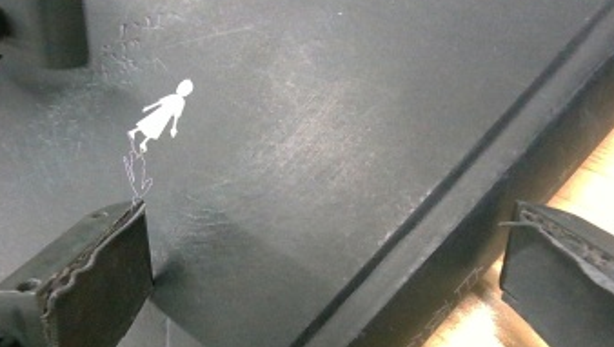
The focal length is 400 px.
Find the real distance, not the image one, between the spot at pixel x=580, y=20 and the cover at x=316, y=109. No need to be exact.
6 centimeters

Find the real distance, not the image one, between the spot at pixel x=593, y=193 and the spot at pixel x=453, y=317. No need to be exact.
6 centimeters

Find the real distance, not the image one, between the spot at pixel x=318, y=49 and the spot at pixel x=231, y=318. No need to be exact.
7 centimeters

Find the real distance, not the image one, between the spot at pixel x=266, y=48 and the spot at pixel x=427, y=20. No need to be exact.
4 centimeters

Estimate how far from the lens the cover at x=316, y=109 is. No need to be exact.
10 centimeters

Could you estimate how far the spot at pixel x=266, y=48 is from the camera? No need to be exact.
11 centimeters

